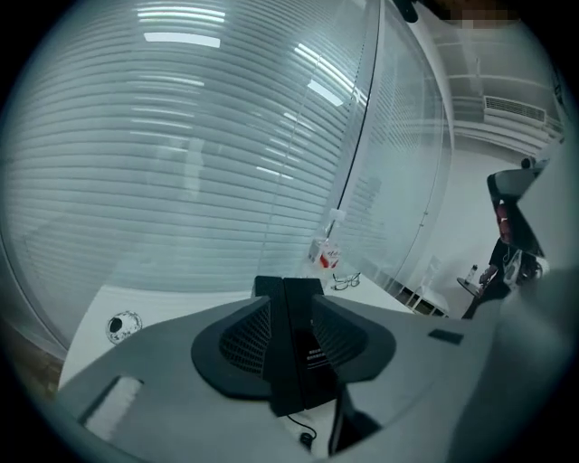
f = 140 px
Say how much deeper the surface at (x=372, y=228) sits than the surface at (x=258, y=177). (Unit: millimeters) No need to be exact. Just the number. 255
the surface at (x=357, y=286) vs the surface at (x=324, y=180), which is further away surface at (x=357, y=286)
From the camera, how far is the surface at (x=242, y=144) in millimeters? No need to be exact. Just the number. 207
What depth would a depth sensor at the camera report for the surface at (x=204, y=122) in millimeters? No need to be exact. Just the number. 164
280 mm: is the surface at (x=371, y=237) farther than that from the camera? Yes
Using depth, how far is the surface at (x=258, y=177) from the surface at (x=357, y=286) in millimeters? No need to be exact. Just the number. 457
